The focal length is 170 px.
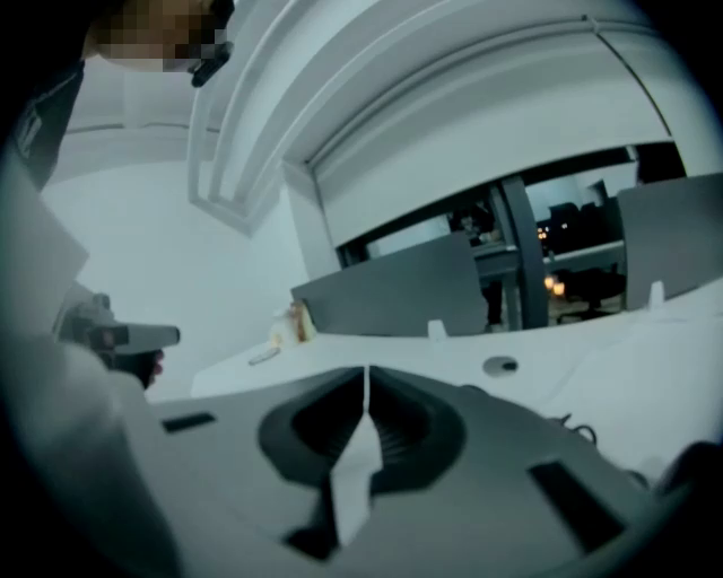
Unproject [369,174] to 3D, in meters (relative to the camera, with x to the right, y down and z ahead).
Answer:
(0.023, -0.534, 0.738)

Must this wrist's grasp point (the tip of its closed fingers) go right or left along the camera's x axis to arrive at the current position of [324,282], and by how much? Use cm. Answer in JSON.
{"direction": "left", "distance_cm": 14.8}

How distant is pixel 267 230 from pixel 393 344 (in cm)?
119.6

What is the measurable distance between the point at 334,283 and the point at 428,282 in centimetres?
33.6

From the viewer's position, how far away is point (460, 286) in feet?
1.148

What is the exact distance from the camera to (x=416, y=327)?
44.7 cm

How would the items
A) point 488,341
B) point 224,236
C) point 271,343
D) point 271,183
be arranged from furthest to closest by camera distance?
point 224,236
point 271,183
point 271,343
point 488,341

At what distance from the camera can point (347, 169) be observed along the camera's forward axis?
811 mm

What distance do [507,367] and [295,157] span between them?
131.5cm

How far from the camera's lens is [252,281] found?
4.340 feet

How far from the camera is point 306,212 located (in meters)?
0.921

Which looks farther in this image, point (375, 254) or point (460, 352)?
point (375, 254)

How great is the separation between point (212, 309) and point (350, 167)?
1.381 m

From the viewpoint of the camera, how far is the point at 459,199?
59.4cm

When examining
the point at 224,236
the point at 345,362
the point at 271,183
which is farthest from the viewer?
the point at 224,236

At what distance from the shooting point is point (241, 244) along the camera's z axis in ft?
4.247

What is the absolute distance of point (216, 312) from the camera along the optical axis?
1059mm

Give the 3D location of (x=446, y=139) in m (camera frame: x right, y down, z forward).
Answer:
(0.310, -0.556, 0.495)

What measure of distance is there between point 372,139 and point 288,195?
21.06 inches

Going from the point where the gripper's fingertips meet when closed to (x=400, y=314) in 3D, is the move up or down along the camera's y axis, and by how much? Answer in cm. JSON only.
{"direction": "down", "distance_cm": 3.0}

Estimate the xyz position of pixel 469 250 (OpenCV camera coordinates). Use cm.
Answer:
(21.7, -7.3, 32.0)

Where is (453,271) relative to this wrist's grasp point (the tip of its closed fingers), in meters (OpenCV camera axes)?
(0.202, -0.083, 0.245)

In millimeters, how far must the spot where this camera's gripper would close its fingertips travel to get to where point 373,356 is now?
371

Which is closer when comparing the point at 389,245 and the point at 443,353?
the point at 443,353

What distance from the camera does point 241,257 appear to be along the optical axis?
50.38 inches

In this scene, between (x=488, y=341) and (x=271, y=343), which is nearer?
(x=488, y=341)

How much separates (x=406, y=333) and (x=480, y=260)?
0.436m
